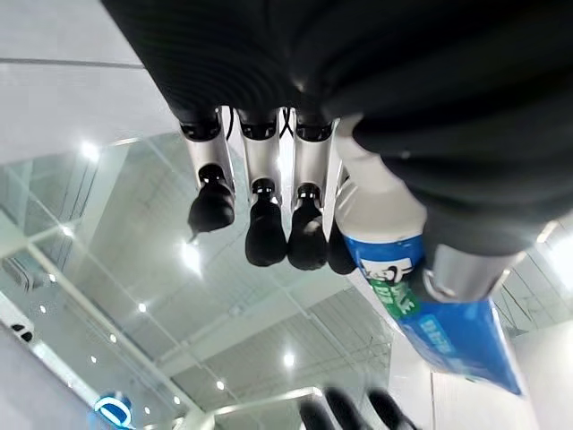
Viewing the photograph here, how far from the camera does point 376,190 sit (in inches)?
2.87

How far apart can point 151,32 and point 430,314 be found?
111 mm

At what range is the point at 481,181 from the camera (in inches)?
2.18

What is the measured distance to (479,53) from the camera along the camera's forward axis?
43 millimetres

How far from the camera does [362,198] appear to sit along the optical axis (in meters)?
0.077

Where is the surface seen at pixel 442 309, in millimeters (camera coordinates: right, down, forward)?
(47, 24, 88)

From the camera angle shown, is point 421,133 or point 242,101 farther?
point 242,101

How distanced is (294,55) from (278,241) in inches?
3.13

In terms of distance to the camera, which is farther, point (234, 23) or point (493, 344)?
point (493, 344)

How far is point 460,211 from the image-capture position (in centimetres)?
6.3

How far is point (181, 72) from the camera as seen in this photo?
81 millimetres

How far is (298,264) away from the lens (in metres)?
0.125

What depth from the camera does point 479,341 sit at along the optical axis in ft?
0.313

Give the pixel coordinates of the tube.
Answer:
[403,277]

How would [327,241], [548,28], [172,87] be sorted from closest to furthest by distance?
[548,28], [172,87], [327,241]

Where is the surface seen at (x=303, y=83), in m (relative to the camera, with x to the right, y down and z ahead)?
(0.003, -0.035, 0.067)

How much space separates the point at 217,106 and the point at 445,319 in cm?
10.5

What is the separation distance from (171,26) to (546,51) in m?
0.075
